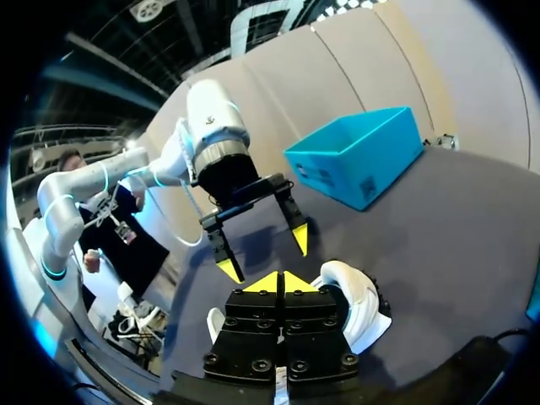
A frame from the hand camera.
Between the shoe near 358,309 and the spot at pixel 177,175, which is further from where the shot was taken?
spot at pixel 177,175
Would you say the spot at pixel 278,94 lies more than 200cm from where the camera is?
nope
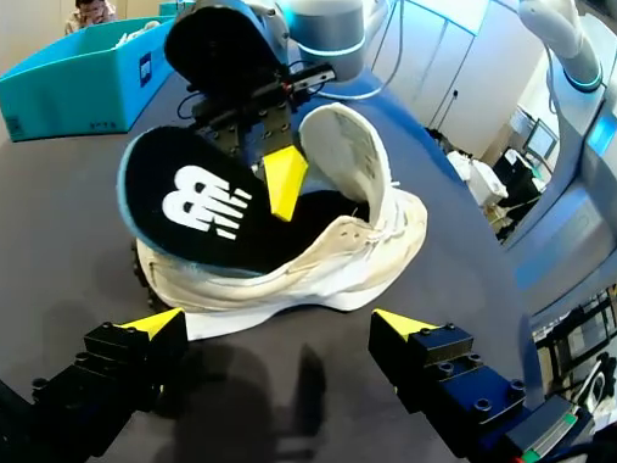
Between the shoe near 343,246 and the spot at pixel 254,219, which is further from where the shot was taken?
shoe near 343,246
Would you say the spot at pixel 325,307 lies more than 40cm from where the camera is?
nope
